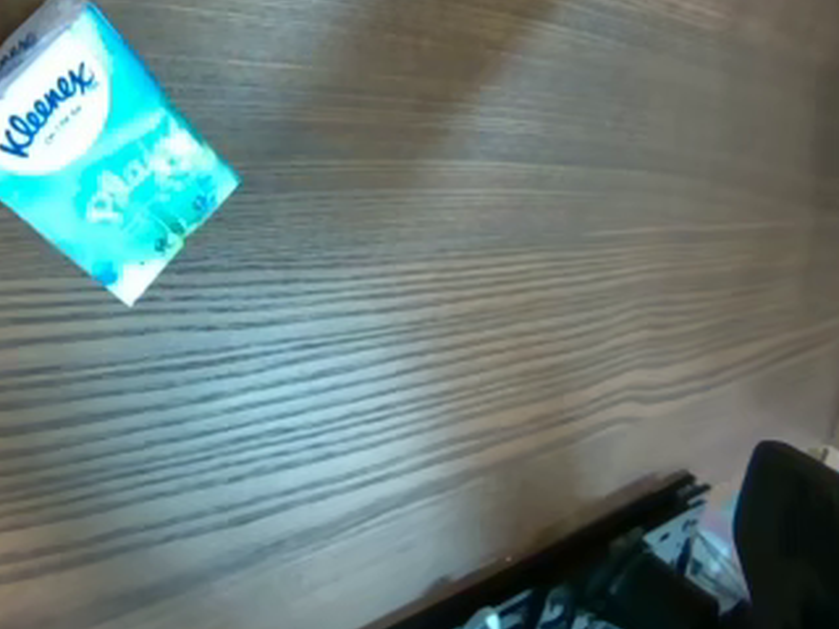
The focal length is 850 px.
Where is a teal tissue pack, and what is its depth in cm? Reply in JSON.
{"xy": [64, 132], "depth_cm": 21.1}
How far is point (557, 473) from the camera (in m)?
0.531
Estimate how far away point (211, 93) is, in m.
0.272
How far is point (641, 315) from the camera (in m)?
0.530
